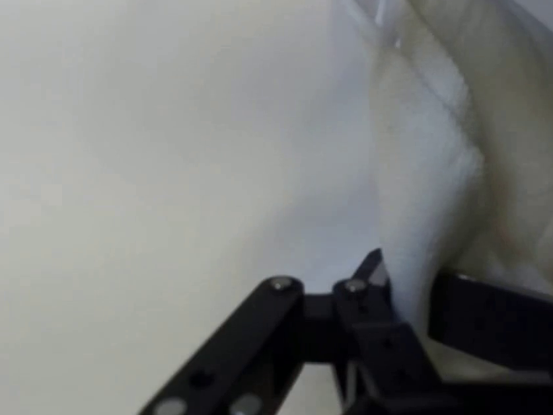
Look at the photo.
The distance from the camera to pixel (x=171, y=234) comes out to 0.21 m.
Of pixel (x=12, y=390) and pixel (x=254, y=164), the one nearer the lens is pixel (x=254, y=164).
Between pixel (x=81, y=364) and pixel (x=223, y=105), the one closer to the camera is pixel (x=223, y=105).
Pixel (x=252, y=211) sits 0.21 m from the camera.
From the lens, pixel (x=22, y=249) is about 0.22 m away.
In the real scene, pixel (x=223, y=105) and pixel (x=22, y=249) are separated by 0.11 m, point to point.
The distance separating pixel (x=12, y=390) and pixel (x=254, y=164) is roughly 0.16 m.
